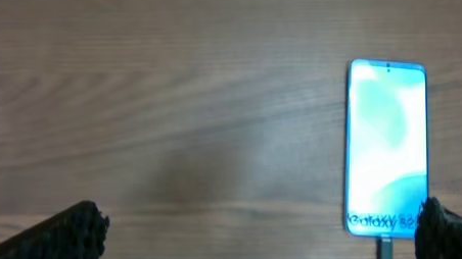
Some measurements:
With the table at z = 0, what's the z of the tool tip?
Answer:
The tips are 20.5 cm up.
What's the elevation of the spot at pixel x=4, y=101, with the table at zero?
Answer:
It's 0.0 cm up.
